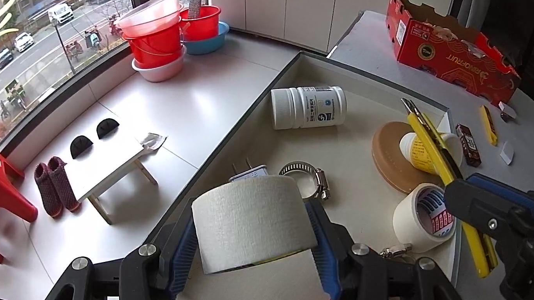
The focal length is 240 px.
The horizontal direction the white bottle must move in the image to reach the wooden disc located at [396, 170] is right.
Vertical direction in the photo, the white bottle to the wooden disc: down.
